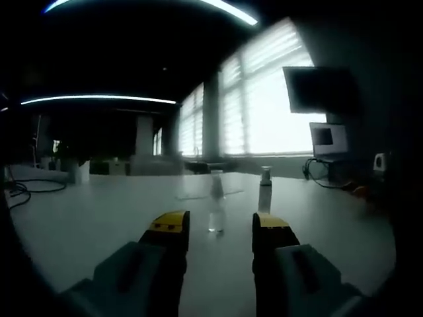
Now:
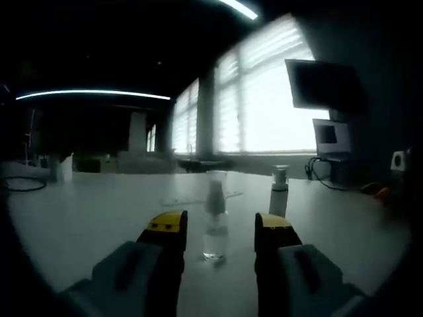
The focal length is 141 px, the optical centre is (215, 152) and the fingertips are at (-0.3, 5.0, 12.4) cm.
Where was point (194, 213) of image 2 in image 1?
[197, 213]
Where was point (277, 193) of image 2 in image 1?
[263, 189]
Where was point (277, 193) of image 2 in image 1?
[264, 188]
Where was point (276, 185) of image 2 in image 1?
[263, 182]
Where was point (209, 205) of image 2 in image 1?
[211, 203]
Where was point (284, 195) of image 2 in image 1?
[268, 190]
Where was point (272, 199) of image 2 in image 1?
[260, 195]
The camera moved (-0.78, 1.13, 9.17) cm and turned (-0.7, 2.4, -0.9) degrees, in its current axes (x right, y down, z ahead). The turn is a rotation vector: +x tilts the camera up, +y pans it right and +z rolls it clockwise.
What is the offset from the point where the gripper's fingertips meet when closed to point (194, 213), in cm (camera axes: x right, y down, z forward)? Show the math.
Same point in image 1: (197, 213)
Lens distortion: small
With the camera's turn undone = (197, 213) rotated by (0.7, -2.4, 0.9) degrees = (190, 211)
Disparity in x = 190 - 194 = -4 px, too small to triangulate
Depth ≈ 31.4 cm
Right of the camera ≈ -5.1 cm
Down from the camera ≈ 14.6 cm
Offset = (right, down, depth) - fingertips = (-5.1, 14.6, 31.4) - (-0.3, 5.0, 12.4) = (-4.8, 9.6, 19.0) cm
Between the fingers? no
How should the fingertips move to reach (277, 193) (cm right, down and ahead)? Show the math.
Same point in image 1: (263, 189)
Lens distortion: too large to triangulate
Depth ≈ 21.3 cm
Right of the camera ≈ 10.4 cm
Down from the camera ≈ 6.9 cm
Offset = (right, down, depth) - fingertips = (10.4, 6.9, 21.3) - (-0.3, 5.0, 12.4) = (10.7, 1.9, 8.9) cm
Between the fingers? no
